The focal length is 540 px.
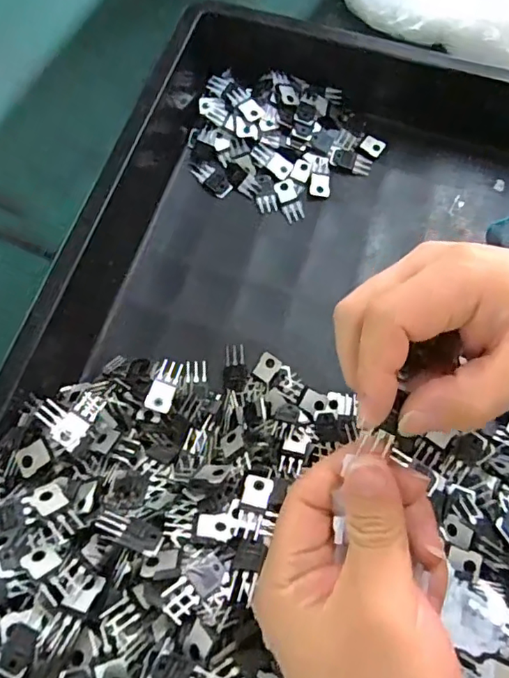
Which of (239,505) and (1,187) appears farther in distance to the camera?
(1,187)

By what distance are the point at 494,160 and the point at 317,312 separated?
20.5 cm

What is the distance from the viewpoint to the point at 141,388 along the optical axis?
0.38 meters

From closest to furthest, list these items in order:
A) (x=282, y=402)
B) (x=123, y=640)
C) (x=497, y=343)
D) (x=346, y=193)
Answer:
(x=497, y=343) < (x=123, y=640) < (x=282, y=402) < (x=346, y=193)

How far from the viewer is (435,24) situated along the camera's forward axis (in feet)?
1.34

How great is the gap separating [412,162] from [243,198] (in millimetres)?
145

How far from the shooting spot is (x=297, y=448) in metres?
0.35

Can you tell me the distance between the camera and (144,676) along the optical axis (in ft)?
0.96

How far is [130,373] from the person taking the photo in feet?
1.26

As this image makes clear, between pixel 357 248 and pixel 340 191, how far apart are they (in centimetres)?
5.2

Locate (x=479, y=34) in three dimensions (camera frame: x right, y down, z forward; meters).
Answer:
(0.190, -0.258, 0.404)

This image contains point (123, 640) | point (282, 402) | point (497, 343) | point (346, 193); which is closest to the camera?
point (497, 343)

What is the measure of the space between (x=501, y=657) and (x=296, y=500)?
142 millimetres

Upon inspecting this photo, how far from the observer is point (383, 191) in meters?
0.42

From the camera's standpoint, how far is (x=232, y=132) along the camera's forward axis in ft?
1.37

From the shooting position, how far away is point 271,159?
1.390ft

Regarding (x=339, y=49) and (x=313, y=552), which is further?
(x=339, y=49)

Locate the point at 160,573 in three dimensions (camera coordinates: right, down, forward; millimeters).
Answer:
(-42, 109, 293)

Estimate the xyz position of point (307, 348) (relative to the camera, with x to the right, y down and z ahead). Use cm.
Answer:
(4.1, 0.1, 38.7)

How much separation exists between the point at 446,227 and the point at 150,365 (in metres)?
0.24

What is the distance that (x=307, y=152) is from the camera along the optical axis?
16.63 inches

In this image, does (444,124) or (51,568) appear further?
(444,124)

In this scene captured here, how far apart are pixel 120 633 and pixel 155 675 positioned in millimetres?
25
